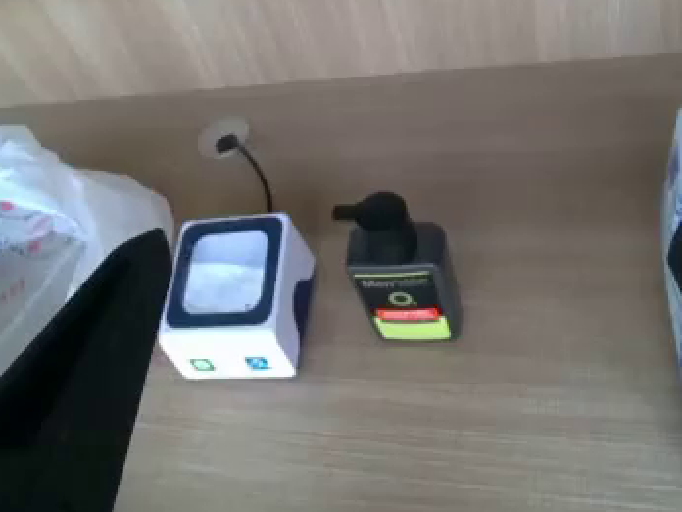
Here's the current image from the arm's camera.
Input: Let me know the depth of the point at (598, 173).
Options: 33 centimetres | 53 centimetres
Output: 53 centimetres
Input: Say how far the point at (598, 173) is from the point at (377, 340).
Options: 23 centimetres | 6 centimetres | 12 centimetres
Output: 23 centimetres
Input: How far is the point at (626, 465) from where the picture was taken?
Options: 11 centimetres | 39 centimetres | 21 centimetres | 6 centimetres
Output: 39 centimetres
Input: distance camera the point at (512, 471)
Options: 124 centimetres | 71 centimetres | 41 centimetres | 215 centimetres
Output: 41 centimetres
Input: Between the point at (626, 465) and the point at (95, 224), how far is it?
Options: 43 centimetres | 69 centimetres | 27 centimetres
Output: 43 centimetres
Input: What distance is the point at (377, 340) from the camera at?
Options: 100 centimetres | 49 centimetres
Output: 49 centimetres
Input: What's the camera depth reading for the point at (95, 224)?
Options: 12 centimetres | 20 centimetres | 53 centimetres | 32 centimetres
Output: 53 centimetres
